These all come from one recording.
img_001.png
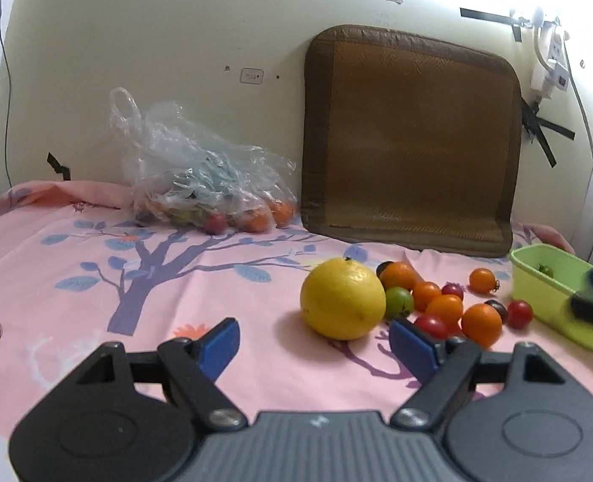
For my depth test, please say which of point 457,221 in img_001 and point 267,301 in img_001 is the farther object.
point 457,221 in img_001
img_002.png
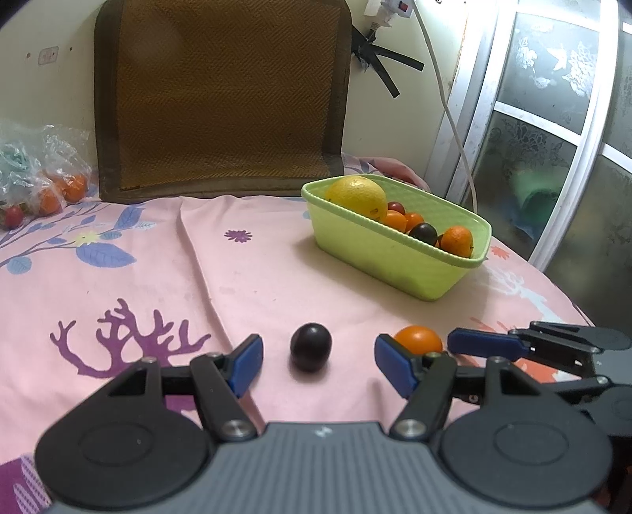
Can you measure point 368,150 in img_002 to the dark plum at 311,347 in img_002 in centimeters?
46.7
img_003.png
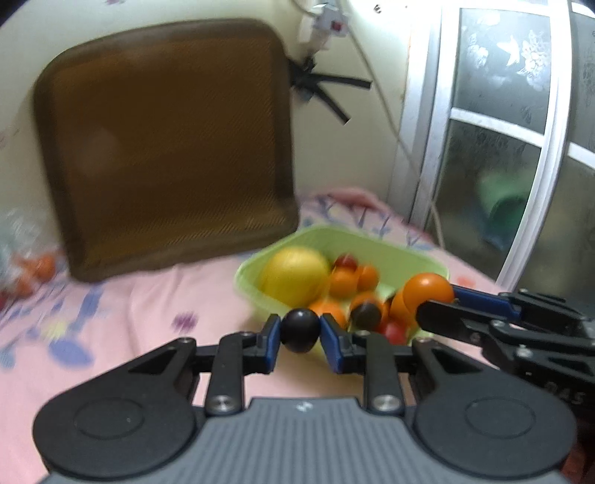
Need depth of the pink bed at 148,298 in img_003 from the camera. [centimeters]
25.4
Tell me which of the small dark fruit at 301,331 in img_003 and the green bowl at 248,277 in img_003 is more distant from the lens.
green bowl
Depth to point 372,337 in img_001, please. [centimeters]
23.0
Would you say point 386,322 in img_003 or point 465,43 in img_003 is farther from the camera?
point 465,43 in img_003
